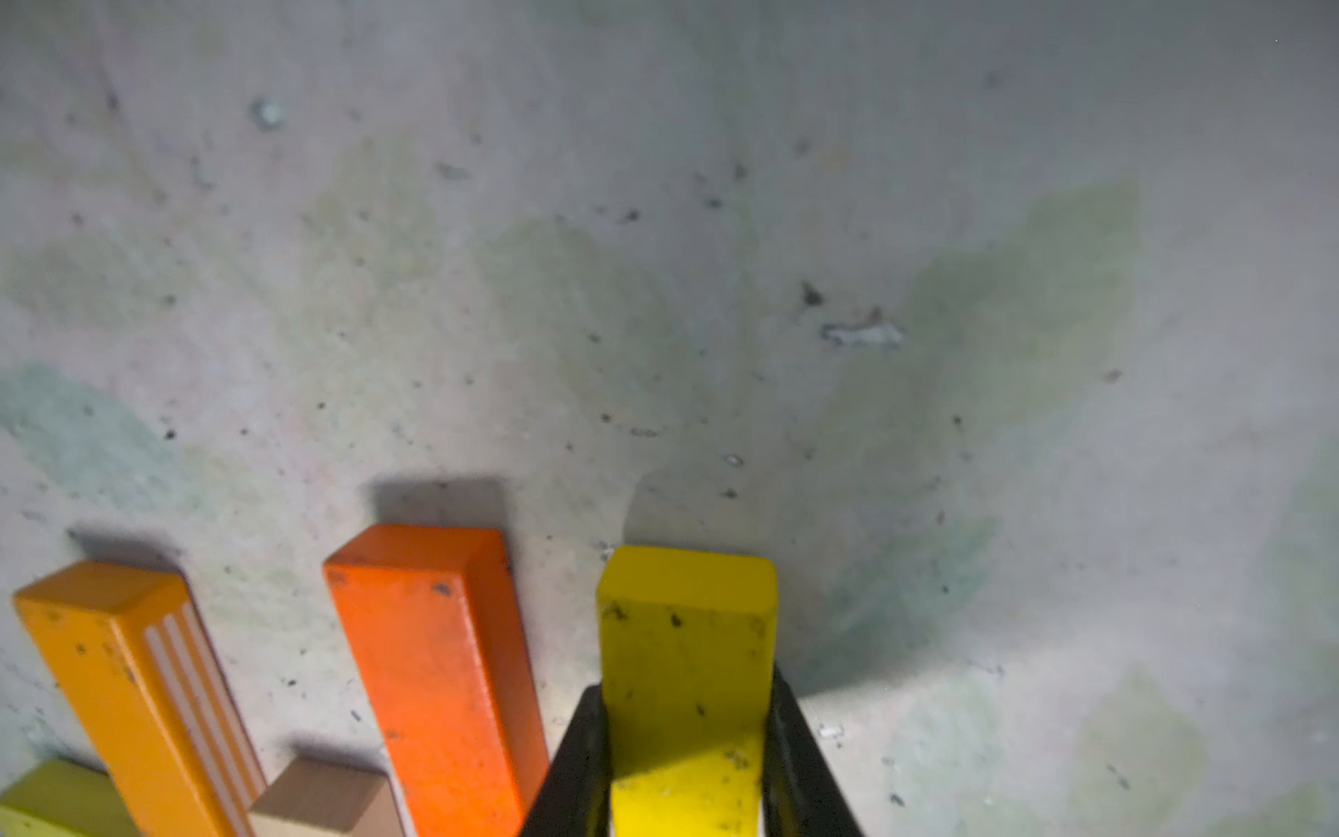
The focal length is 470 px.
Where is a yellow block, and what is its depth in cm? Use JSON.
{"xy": [684, 630], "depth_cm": 7.6}
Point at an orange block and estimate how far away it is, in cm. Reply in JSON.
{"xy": [436, 653], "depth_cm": 8.9}
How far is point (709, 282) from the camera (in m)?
0.071
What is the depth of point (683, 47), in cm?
6.1
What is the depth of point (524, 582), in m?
0.098
